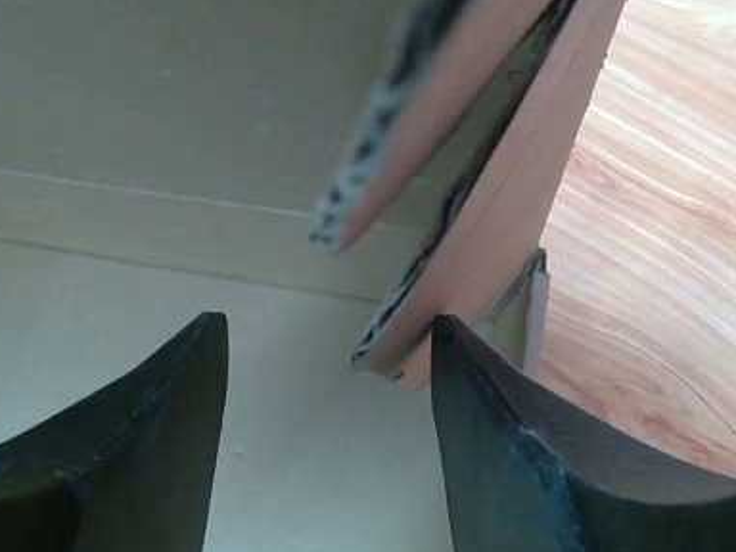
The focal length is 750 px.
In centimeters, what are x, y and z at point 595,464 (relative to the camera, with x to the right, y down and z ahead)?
(2.3, 1.9, 7.9)

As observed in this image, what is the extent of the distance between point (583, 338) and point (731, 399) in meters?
0.054

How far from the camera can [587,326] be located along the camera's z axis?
283mm

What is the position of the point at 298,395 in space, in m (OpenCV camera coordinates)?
(-0.026, 0.044, 0.281)

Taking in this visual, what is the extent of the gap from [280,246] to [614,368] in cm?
12.9

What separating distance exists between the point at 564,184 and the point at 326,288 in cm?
10.5

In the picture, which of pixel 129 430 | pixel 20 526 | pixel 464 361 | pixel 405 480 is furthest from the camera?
pixel 405 480

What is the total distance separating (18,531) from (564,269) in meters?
0.253

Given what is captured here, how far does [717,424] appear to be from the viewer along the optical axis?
268 millimetres

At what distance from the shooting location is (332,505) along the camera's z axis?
0.876ft

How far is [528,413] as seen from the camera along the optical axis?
0.096 metres

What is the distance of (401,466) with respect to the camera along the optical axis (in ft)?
0.884

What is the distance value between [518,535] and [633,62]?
0.916 ft

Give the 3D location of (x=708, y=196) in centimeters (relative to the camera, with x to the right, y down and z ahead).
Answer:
(13.3, -3.1, 29.6)

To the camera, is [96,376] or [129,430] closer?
[129,430]

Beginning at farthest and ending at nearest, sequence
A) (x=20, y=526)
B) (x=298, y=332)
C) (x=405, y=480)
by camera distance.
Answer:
(x=298, y=332) > (x=405, y=480) > (x=20, y=526)

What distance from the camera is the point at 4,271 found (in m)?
0.307

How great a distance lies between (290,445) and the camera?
275 mm

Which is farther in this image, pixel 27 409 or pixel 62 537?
pixel 27 409

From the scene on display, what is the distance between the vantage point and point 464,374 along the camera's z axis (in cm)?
11.8

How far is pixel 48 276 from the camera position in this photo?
0.305 meters

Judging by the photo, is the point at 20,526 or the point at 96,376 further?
the point at 96,376

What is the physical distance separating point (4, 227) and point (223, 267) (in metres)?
0.093
